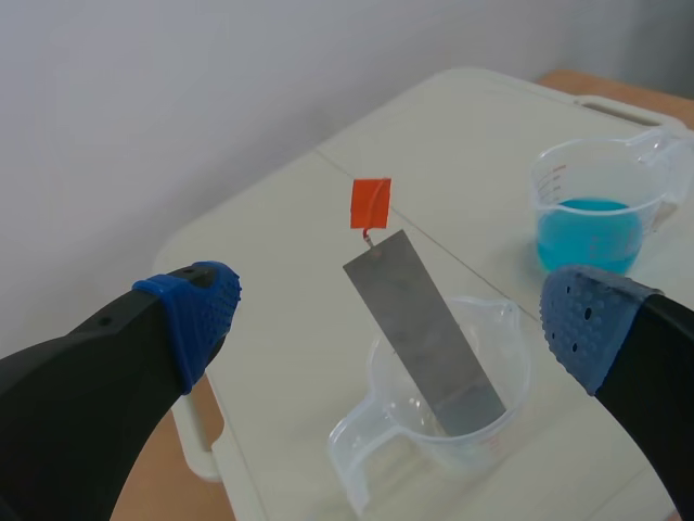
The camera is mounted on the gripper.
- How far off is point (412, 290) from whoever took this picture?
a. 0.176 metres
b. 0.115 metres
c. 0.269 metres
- c.
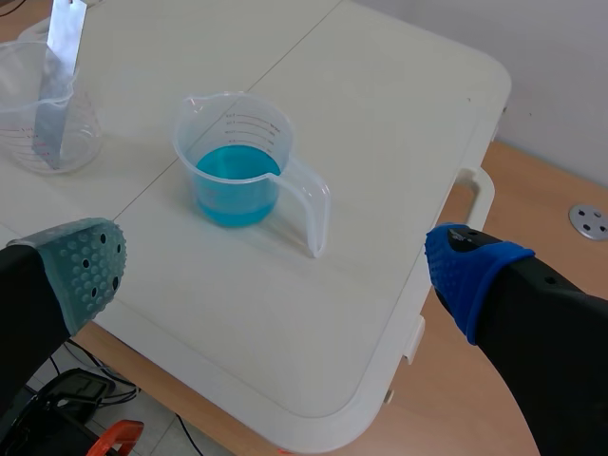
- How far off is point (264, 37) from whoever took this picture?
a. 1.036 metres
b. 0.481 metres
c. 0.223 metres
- b.
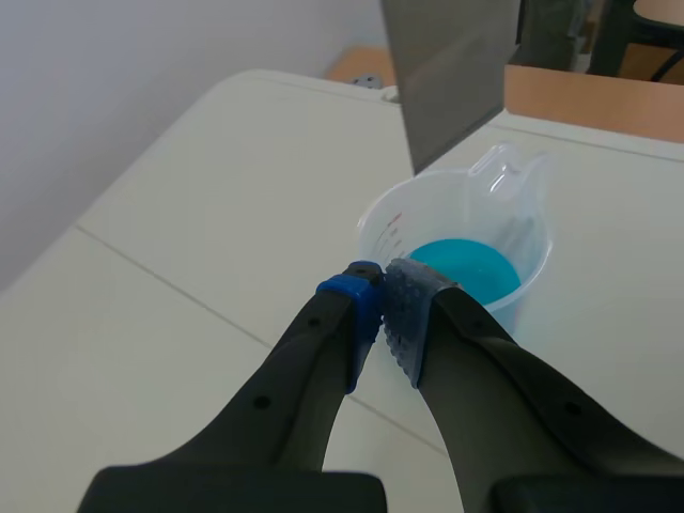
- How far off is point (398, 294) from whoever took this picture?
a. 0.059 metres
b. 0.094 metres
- b.
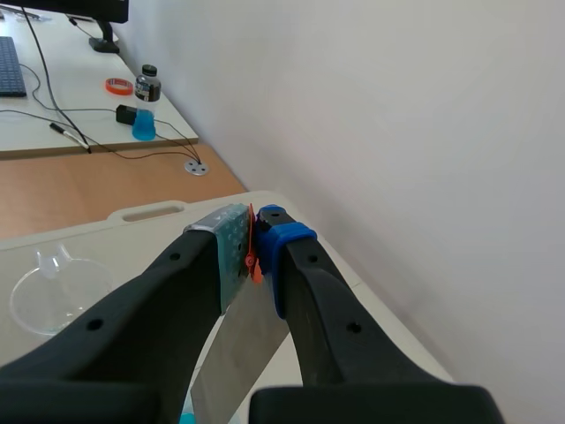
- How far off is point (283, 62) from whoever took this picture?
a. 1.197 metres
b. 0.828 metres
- b.
